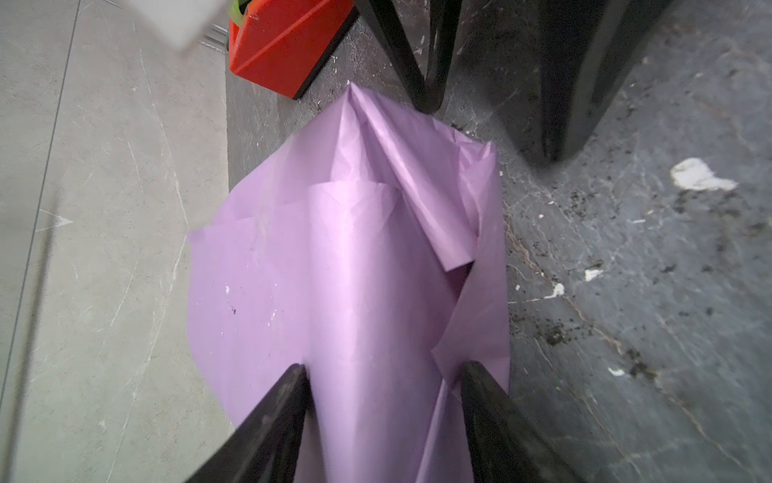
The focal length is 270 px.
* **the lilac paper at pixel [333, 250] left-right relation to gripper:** left
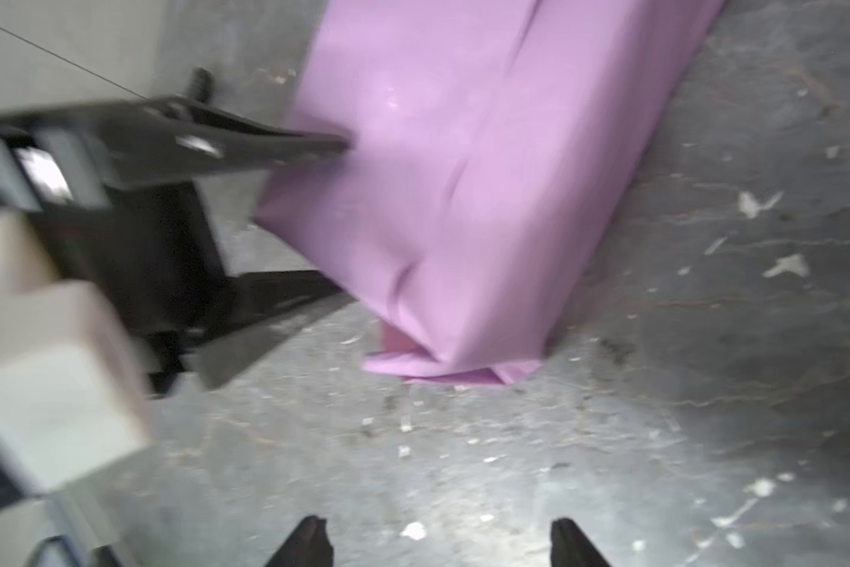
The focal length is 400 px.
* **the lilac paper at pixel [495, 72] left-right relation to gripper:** right
